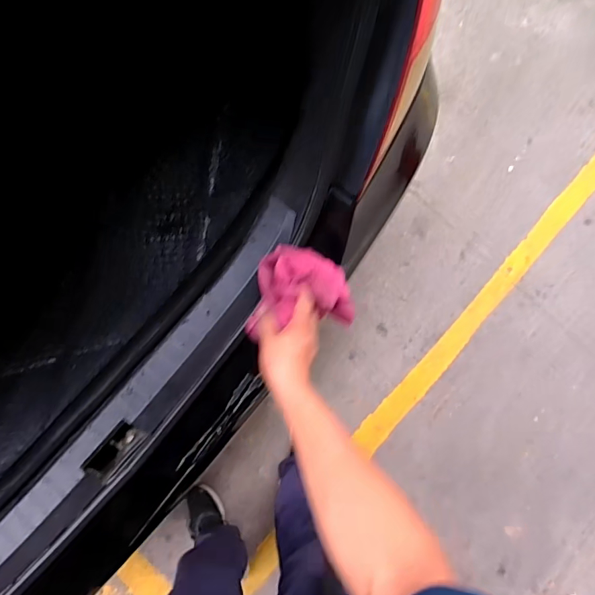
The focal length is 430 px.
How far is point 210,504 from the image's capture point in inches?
47.73

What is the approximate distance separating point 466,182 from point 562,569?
3.936ft

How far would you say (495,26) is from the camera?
1.448m

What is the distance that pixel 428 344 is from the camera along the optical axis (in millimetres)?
1313

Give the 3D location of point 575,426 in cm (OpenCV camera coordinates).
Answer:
(86.4, 40.1, 133.8)

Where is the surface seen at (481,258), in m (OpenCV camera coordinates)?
(0.579, -0.121, 1.355)

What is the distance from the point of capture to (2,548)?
541mm

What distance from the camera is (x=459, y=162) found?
1395 mm

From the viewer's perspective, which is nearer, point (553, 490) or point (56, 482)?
point (56, 482)

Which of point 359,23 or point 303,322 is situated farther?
point 303,322

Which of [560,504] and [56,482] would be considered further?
[560,504]

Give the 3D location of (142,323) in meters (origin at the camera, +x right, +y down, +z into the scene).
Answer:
(-0.273, 0.045, 0.756)

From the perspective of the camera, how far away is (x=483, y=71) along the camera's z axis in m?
1.370

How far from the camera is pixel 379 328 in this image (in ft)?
4.340

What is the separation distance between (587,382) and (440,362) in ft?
1.589

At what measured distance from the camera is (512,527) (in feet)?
4.224

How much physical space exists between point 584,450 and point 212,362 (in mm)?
1301

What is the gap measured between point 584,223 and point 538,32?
0.657 m

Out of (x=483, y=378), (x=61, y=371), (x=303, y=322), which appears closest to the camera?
(x=303, y=322)

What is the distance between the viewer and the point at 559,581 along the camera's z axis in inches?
50.07

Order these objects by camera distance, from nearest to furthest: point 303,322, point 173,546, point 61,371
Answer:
point 303,322 → point 61,371 → point 173,546

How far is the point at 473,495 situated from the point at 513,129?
1158mm

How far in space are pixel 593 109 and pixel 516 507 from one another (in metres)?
1.327
